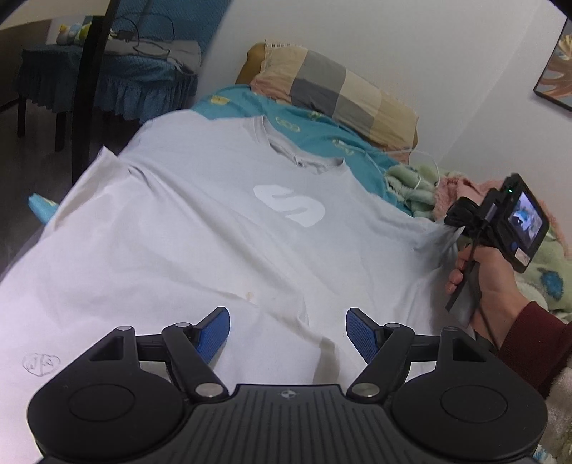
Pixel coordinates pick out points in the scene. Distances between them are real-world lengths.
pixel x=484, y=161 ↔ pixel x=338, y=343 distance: 128 cm
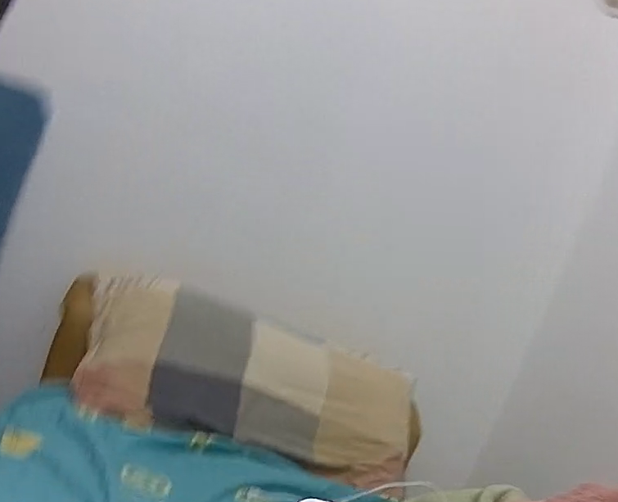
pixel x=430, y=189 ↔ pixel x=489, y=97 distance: 30 cm
